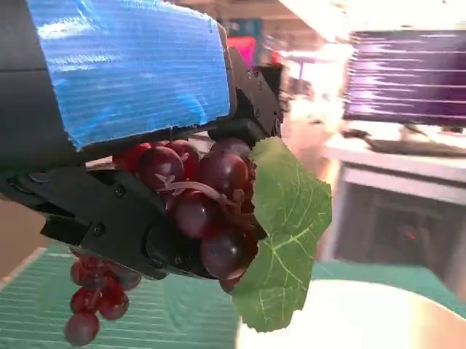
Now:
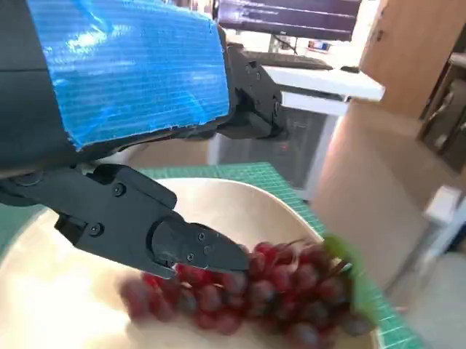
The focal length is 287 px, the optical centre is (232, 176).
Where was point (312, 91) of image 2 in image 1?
[451, 180]
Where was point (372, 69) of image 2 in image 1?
out of view
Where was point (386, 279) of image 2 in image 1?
out of view
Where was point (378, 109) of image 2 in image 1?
out of view
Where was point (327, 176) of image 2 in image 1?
out of view
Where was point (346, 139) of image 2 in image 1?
out of view
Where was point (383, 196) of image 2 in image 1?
out of view
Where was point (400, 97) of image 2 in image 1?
out of view
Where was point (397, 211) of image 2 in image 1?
out of view
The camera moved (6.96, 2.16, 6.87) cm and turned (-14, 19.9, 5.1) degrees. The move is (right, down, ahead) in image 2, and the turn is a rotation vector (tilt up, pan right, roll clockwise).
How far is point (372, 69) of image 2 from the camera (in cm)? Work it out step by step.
In image 1: out of view, so can't triangulate
Depth by eye: about 311.5 cm
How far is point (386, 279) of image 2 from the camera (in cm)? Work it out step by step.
In image 1: out of view, so can't triangulate
Depth by eye: about 114.1 cm
